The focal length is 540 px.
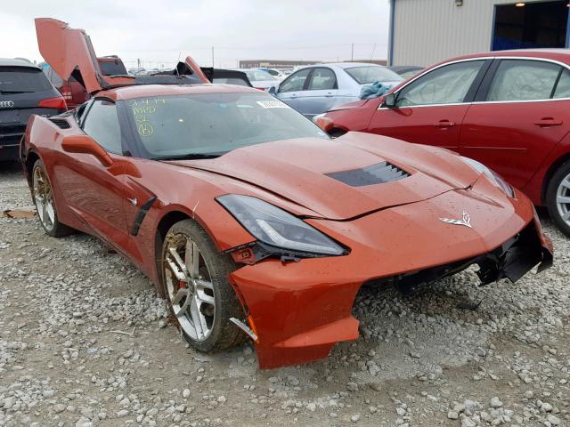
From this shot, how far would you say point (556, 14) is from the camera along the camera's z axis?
22.1 m

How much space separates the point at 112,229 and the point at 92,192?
0.37m

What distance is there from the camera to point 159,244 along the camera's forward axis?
9.91 ft

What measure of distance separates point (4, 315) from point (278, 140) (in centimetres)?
199

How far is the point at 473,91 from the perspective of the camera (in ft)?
16.4

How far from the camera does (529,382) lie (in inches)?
97.3

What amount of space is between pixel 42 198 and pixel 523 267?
3991 mm

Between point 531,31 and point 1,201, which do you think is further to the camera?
point 531,31

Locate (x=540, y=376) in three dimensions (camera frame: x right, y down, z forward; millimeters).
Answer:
(1177, 754, 2512)

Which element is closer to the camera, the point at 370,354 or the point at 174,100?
the point at 370,354

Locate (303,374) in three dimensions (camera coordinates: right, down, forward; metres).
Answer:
(0.09, 0.77, 2.60)

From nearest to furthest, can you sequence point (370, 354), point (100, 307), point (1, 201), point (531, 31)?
point (370, 354) < point (100, 307) < point (1, 201) < point (531, 31)

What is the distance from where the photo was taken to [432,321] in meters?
3.03

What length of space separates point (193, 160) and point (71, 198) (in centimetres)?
149

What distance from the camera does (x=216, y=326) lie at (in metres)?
2.56

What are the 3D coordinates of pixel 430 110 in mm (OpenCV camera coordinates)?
(1412, -997, 5277)

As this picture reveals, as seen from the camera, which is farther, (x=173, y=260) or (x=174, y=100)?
(x=174, y=100)

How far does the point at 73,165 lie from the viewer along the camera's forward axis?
3959mm

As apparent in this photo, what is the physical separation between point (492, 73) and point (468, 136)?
617 millimetres

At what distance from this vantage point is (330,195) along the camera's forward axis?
2.69 meters

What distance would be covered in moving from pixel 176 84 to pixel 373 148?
181cm

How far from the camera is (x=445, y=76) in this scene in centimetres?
531

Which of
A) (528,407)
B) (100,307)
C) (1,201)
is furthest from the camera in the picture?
(1,201)
